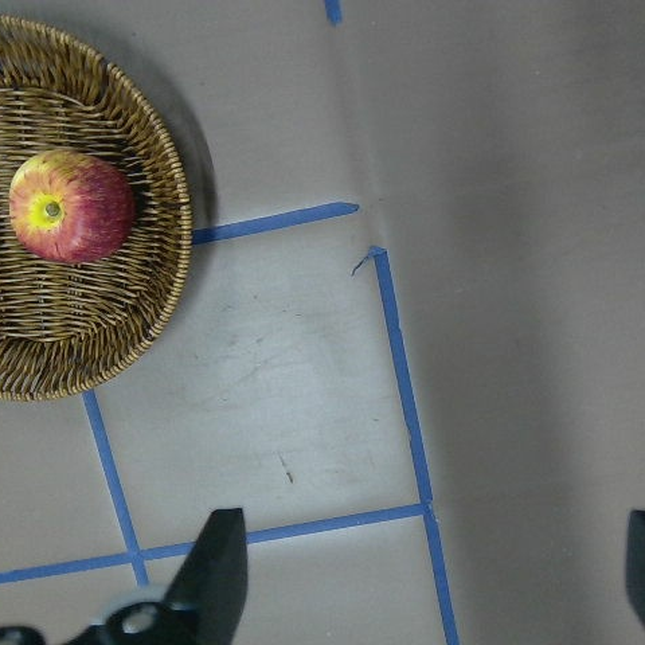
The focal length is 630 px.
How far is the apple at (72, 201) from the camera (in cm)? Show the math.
Real size ≈ 6.9 cm
Edges: (72, 151), (72, 262)
Apparent size = 262 − 151 = 111 px
Distance from the camera = focal length × real size ÷ apparent size = 630 × 6.9 ÷ 111 = 39.2 cm
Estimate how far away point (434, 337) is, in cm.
46.0
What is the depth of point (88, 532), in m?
0.497
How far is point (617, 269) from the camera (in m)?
0.447
